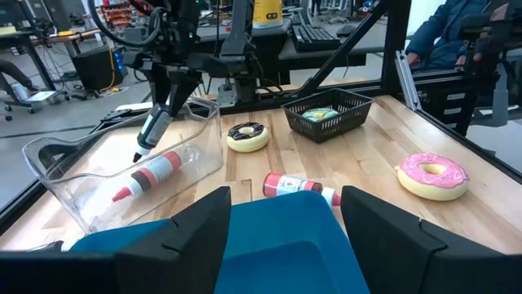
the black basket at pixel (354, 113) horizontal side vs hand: right
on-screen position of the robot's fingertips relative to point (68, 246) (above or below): above
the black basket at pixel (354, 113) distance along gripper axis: 40.4 cm
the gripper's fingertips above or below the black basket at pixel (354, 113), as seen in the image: below
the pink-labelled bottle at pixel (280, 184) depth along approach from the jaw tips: 22.4 cm
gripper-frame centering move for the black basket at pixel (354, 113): right: 16.3 cm and down: 5.2 cm
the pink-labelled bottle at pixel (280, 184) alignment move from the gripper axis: right: 1.2 cm and down: 11.2 cm
